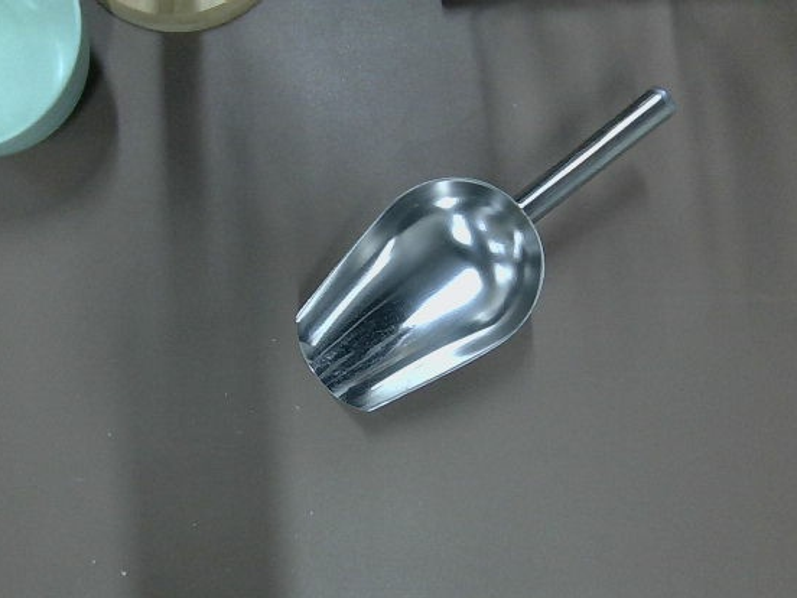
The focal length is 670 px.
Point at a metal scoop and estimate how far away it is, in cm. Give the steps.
Position in the image: (439, 282)
Edge pixels: (437, 180), (541, 284)
Span in the image = √((541 - 437)² + (284 - 180)²) = 147 px
Physical span ≈ 7.9 cm
Distance = focal length · physical span / span in the image = 670 · 7.9 / 147 = 36.0 cm
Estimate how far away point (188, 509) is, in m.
0.399
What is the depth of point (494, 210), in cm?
36.2
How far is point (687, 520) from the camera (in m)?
0.388
